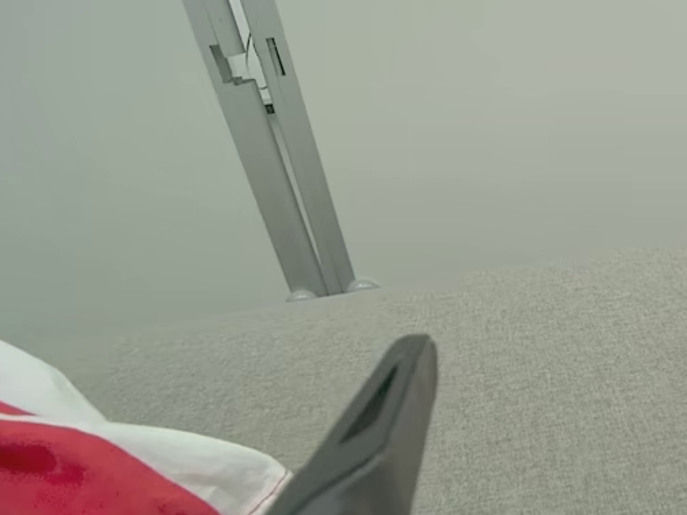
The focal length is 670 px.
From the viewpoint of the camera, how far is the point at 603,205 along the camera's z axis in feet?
2.294

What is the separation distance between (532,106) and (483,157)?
73mm

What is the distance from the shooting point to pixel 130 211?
0.792 meters

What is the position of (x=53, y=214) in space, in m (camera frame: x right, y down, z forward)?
(-0.288, -0.042, 0.808)

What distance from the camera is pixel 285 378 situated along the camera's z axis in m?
0.372

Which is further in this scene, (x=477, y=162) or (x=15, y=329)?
(x=15, y=329)

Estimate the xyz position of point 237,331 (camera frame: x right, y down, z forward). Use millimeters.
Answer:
(-61, 46, 445)

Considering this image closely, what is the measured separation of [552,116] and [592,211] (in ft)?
0.381

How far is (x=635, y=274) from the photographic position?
38.2cm

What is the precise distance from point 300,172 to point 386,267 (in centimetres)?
13.6

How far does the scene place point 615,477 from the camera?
239mm

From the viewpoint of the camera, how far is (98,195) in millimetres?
789

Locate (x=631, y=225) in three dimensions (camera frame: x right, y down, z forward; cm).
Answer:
(31.6, -3.9, 70.2)

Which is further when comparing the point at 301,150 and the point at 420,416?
the point at 301,150

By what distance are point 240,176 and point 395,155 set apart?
161 mm

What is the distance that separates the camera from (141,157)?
0.765 meters

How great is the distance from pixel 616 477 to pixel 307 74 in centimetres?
54.7

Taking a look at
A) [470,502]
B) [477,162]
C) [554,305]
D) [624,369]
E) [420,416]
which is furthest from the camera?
[477,162]

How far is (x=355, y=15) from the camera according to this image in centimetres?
66.8

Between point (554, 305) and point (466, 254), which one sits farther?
point (466, 254)

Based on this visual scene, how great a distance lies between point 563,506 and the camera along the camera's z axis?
0.773 feet

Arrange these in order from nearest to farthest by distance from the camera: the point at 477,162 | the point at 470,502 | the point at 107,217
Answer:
the point at 470,502 → the point at 477,162 → the point at 107,217

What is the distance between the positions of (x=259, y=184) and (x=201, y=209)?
6.8 centimetres
